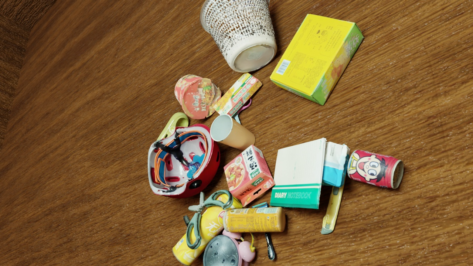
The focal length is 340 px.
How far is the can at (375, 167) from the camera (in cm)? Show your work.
Edge pixels: (347, 163), (403, 175)
True size across the view: about 11.7 cm
Size in the image = sqrt((403 - 347)^2 + (175 - 163)^2) = 57 px
Distance = focal length * true size / size in the image = 340 * 11.7 / 57 = 69.8 cm
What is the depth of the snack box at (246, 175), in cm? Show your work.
Edge pixels: (228, 190), (266, 162)
True size across the view: about 12.5 cm
Size in the image = sqrt((266 - 228)^2 + (190 - 162)^2) = 47 px
Distance = focal length * true size / size in the image = 340 * 12.5 / 47 = 90.4 cm
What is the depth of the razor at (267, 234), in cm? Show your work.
Edge pixels: (257, 204), (275, 259)
True size across the view: about 14.4 cm
Size in the image = sqrt((275 - 257)^2 + (259 - 204)^2) = 58 px
Distance = focal length * true size / size in the image = 340 * 14.4 / 58 = 84.4 cm
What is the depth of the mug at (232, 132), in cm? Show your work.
Edge pixels: (216, 117), (254, 144)
True size across the view: about 12.9 cm
Size in the image = sqrt((254 - 216)^2 + (144 - 117)^2) = 47 px
Distance = focal length * true size / size in the image = 340 * 12.9 / 47 = 93.3 cm
